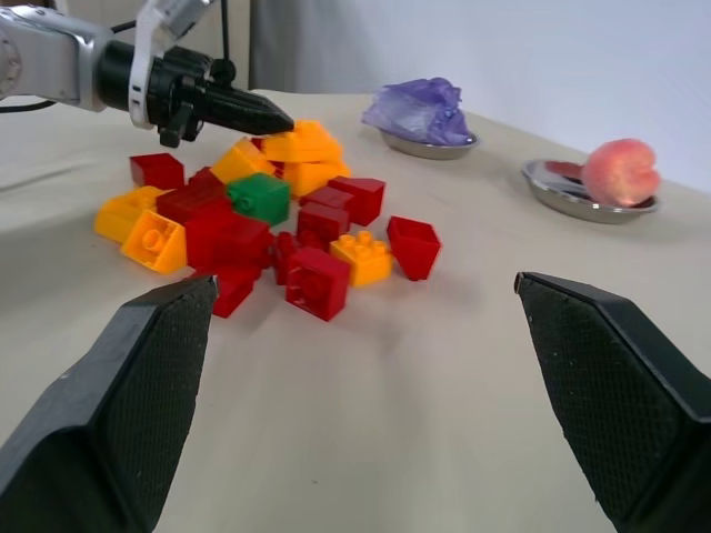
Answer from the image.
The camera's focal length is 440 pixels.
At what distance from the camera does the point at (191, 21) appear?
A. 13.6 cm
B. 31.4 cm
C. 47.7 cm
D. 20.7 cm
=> B. 31.4 cm
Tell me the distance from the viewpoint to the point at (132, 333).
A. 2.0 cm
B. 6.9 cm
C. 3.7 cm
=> B. 6.9 cm
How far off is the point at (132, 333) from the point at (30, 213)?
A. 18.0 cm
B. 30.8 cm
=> B. 30.8 cm
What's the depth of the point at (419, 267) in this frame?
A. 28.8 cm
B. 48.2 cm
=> A. 28.8 cm
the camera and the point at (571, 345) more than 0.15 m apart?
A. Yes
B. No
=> B. No
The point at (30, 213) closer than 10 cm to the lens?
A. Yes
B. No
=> B. No
